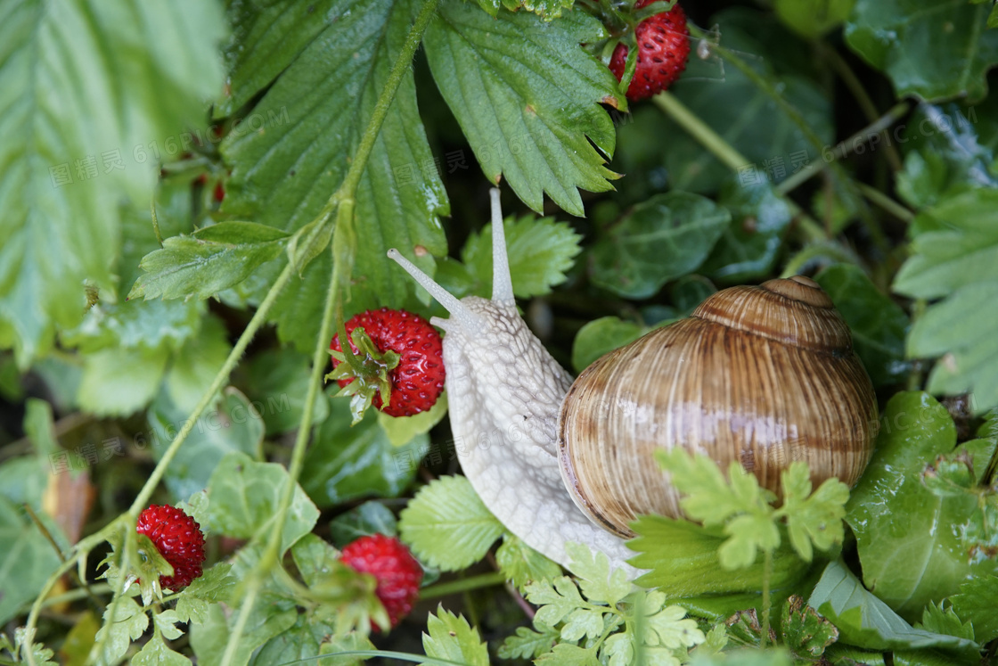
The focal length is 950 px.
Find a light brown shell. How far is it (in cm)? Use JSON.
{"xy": [720, 399], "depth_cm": 10.7}
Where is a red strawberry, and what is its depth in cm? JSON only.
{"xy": [390, 363], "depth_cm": 11.7}
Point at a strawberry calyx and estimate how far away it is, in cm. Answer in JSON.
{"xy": [363, 371], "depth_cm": 11.5}
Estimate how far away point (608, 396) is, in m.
0.114
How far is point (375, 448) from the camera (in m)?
0.143
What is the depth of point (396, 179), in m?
0.126
